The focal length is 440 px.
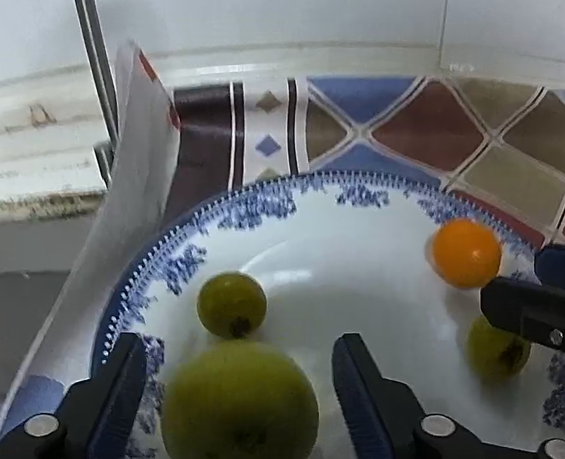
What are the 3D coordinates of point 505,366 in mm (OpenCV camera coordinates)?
(93, 55, 156)

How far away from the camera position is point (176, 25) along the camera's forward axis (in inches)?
10.68

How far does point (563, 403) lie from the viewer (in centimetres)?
14.4

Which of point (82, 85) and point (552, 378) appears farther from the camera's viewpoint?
point (82, 85)

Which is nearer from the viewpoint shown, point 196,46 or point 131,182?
point 131,182

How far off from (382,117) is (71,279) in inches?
8.97

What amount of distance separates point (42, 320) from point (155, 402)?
10.8 centimetres

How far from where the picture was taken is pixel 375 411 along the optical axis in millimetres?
83

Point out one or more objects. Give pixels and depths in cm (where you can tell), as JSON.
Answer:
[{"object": "large green fruit", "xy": [241, 417]}, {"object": "orange", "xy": [465, 250], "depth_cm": 19.0}]

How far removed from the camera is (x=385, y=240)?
22.2 centimetres

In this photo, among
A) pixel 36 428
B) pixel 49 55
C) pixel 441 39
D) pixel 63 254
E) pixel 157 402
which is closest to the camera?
pixel 36 428

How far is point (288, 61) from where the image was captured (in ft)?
0.960

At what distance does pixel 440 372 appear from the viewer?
0.168 meters

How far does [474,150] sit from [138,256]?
0.244 meters

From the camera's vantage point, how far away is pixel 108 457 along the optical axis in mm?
69

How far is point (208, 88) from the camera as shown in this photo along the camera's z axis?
27.8cm

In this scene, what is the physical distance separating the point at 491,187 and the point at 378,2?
0.486 feet

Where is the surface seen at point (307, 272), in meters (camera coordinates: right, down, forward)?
(0.012, 0.021, 0.208)
